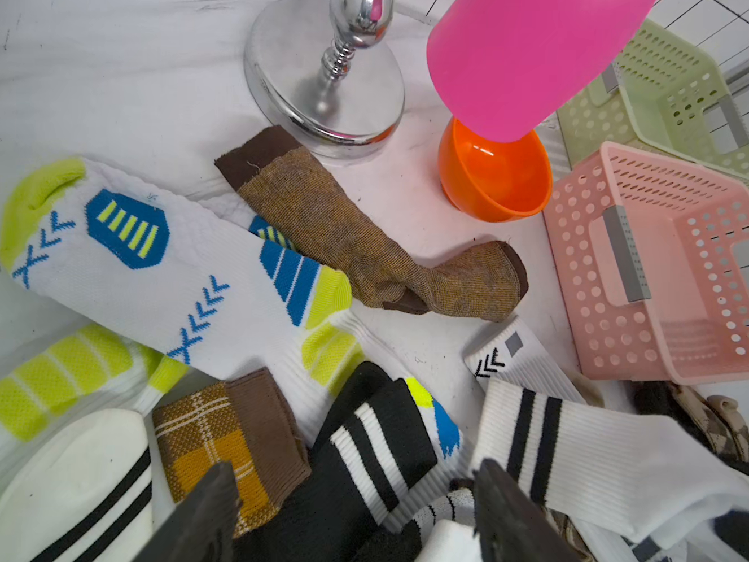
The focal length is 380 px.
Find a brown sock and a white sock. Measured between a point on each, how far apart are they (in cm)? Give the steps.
Brown sock: at (272, 170), depth ≈ 25.2 cm
White sock: at (611, 467), depth ≈ 24.2 cm
Difference across the image ≈ 28.0 cm
Depth difference = 25.2 − 24.2 = 1.0 cm
Distance = √(difference across the image² + depth difference²) = √(28.0² + 1.0²) = 28.0 cm
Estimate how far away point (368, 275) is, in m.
0.280
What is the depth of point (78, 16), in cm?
27.0
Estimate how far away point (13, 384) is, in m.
0.170
